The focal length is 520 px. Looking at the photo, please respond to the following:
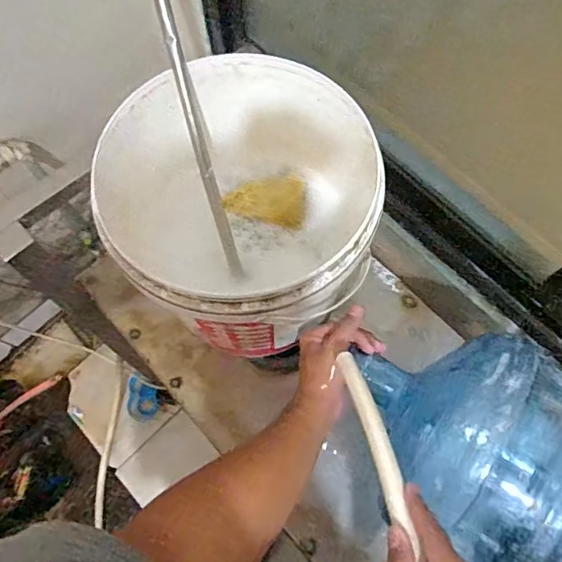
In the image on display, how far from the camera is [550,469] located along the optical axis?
0.472 meters

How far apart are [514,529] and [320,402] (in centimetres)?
20.9

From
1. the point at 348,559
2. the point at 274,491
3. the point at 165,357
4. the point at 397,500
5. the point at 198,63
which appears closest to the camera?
the point at 397,500

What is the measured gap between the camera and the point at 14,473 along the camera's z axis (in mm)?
1523

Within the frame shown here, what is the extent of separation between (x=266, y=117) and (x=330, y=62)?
0.164 metres

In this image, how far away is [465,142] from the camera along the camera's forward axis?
0.774 metres

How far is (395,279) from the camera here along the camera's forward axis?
0.815 metres

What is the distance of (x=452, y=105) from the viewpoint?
756 mm

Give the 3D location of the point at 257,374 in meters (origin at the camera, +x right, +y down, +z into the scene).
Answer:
(-0.034, 0.136, 0.784)

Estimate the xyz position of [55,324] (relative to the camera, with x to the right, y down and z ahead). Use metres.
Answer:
(-0.620, 0.114, 1.477)

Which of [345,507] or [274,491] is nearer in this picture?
[274,491]

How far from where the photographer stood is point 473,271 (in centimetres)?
83.8

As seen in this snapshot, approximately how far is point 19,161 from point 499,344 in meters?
0.926

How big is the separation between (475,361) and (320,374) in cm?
16.6

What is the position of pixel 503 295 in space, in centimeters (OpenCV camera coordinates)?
(35.2, 2.1, 81.2)

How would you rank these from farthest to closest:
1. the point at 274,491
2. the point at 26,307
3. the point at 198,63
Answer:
the point at 26,307
the point at 198,63
the point at 274,491

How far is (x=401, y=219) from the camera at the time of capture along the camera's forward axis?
86.5 cm

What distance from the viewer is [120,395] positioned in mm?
1375

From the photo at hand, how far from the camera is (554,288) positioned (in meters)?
0.750

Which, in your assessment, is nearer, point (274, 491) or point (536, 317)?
point (274, 491)

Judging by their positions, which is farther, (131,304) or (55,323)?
(55,323)

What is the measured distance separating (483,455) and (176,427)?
1.065 metres

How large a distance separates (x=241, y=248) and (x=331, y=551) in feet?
1.334
